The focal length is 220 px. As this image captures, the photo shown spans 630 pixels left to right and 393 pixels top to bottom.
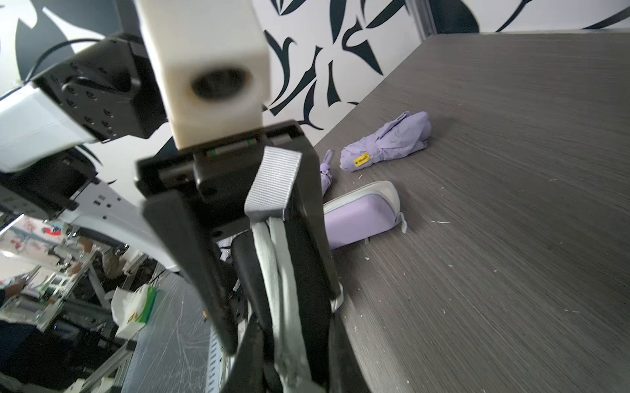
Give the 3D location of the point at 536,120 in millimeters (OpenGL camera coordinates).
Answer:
(324, 101, -304)

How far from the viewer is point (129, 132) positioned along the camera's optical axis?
208 mm

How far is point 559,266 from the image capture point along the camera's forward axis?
216 mm

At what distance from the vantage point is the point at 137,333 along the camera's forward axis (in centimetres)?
78.9

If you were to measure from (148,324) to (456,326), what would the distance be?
0.933m

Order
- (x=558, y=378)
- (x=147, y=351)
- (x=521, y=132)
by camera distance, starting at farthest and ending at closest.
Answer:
1. (x=147, y=351)
2. (x=521, y=132)
3. (x=558, y=378)

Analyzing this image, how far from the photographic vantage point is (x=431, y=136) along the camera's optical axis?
15.99 inches

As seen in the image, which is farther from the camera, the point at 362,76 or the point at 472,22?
the point at 362,76

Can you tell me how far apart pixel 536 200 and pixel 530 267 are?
7.8 centimetres

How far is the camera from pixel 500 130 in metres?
0.329

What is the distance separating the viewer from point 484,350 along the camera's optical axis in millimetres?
218

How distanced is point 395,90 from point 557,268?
0.470 m

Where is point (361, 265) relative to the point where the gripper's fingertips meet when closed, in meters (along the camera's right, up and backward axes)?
(0.092, -0.051, -0.261)

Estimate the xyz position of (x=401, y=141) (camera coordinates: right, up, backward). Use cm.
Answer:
(17.6, 9.5, -39.5)

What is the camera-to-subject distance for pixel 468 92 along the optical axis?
1.344ft

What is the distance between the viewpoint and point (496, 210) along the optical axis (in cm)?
27.5

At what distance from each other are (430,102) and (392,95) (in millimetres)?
119

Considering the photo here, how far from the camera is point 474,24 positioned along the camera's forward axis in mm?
492

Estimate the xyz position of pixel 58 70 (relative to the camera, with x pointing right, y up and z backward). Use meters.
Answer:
(-0.208, 0.102, -0.187)

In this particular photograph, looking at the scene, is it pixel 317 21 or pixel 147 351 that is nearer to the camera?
pixel 317 21

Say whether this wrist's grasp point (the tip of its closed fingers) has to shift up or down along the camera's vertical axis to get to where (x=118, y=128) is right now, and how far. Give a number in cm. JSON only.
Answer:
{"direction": "up", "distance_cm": 11.2}

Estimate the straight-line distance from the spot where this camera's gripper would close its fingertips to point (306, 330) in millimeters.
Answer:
17

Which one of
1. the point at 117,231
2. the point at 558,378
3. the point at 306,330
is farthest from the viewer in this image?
the point at 117,231

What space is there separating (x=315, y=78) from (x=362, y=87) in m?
0.154

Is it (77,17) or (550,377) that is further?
(77,17)

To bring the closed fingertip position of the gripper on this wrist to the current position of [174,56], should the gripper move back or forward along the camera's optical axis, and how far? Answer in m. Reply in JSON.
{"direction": "back", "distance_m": 0.037}
